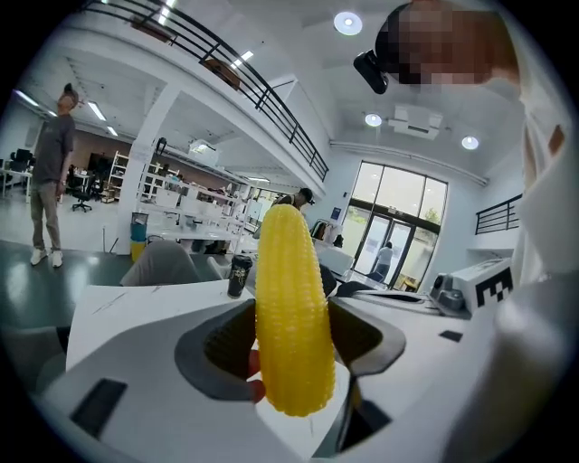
what depth is the corn cob at (288,308) at
=> around 0.07 metres
From where the camera is, is point (270,111) the more distant one compared to point (171,180)? Write 1 for yes and 0 for no.
=> 1
What depth would a depth sensor at the camera report for point (373,276)?
=> around 1.86 metres
